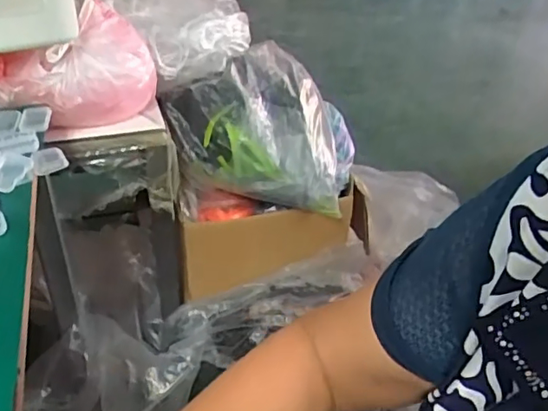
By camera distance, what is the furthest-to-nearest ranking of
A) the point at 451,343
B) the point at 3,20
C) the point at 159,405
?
the point at 159,405 > the point at 3,20 > the point at 451,343

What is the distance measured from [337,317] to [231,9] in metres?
0.955

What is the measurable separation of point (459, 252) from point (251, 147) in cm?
74.5

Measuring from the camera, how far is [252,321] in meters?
0.998

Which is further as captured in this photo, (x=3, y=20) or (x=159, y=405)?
(x=159, y=405)

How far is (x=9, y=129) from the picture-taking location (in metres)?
0.683

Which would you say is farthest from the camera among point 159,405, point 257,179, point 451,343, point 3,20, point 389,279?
point 257,179

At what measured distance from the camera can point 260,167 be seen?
103.3 cm

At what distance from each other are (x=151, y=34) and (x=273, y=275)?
0.529 metres

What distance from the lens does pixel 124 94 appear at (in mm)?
850

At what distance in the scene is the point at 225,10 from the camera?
117.3 cm

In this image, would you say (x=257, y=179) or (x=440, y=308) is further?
(x=257, y=179)

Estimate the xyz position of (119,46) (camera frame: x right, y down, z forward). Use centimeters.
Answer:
(-24.6, -25.3, 85.0)

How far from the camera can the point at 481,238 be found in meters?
0.277

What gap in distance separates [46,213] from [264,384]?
2.086 feet

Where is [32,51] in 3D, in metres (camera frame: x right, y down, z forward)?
(-0.364, -0.232, 0.801)

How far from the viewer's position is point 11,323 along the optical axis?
1.471 feet

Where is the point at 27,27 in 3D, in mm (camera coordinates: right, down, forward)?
(-358, -259, 770)

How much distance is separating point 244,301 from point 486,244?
89.8cm

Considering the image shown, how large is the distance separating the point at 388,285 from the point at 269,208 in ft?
2.455

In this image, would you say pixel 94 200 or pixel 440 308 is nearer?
pixel 440 308

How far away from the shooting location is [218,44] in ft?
3.307

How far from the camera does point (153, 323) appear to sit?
45.04 inches
